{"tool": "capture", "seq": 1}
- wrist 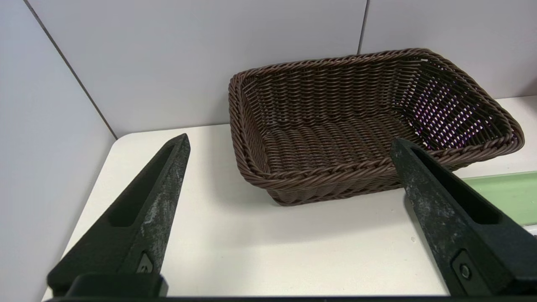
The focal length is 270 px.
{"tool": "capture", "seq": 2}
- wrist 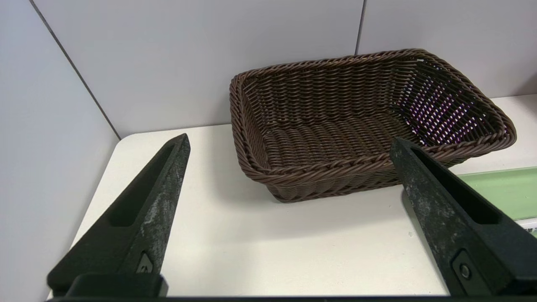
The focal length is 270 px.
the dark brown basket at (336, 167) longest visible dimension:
0.30 m
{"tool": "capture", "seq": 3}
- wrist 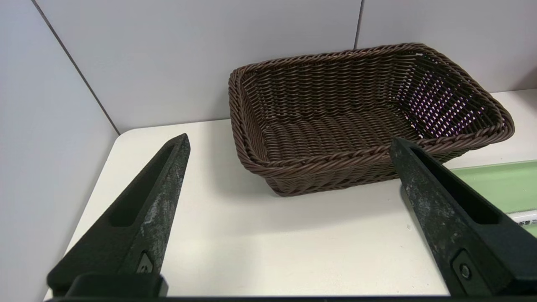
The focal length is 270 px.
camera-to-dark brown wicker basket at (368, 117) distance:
0.43 m
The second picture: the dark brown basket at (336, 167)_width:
0.19 m
